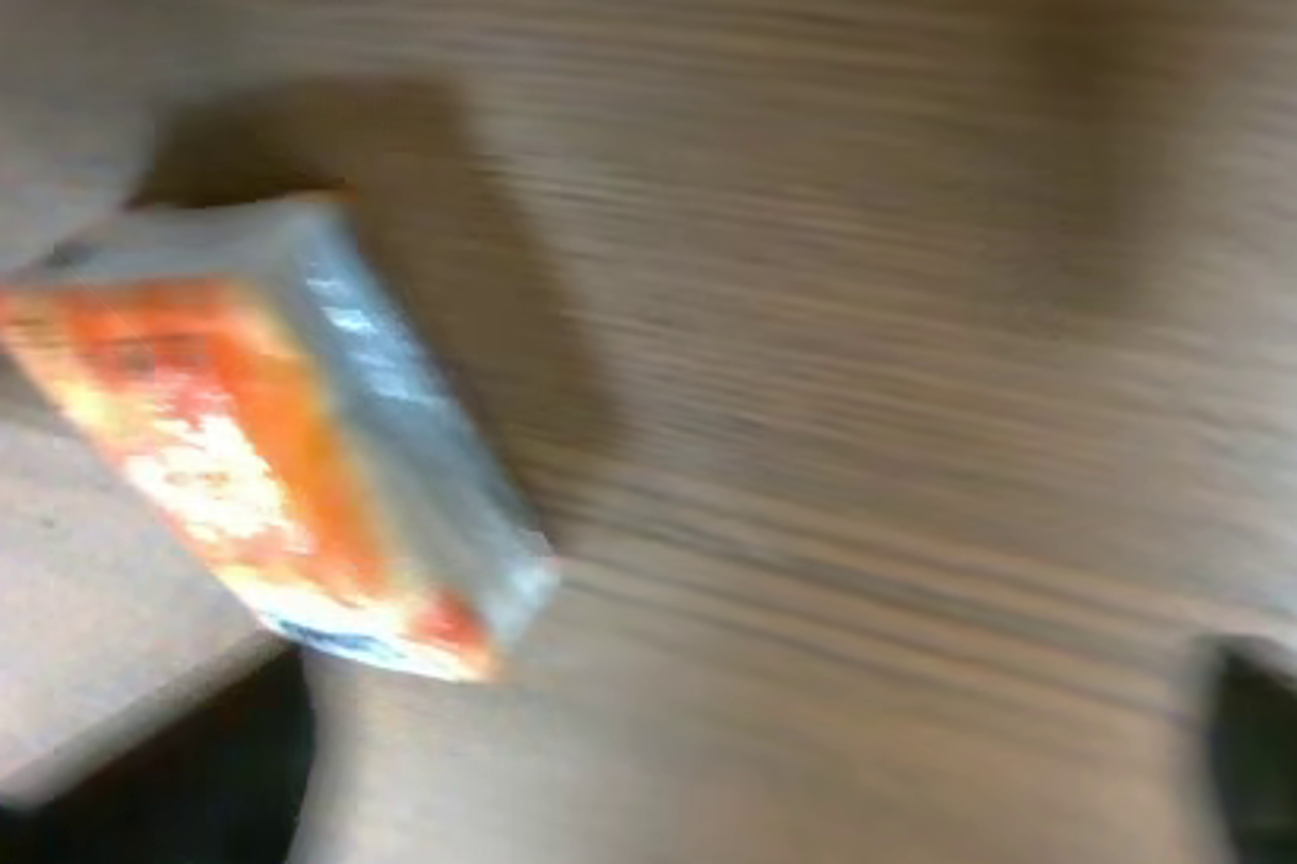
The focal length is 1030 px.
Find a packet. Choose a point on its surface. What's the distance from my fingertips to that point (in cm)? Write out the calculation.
Where the fingertips would meet: at (751, 691), depth ≈ 9.5 cm
Packet: at (204, 330), depth ≈ 12.0 cm
Forward = object depth - fingertip depth = 12.0 - 9.5 = 2.5 cm
Right of the fingertips ≈ -6.4 cm
Down from the fingertips ≈ -3.3 cm
Straight-line distance = sqrt(forward^2 + right^2 + down^2) = sqrt(2.5^2 + (-6.4)^2 + (-3.3)^2) = 7.6 cm
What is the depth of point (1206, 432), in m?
0.111
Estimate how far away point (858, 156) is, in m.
0.104
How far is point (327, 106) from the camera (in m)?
0.124
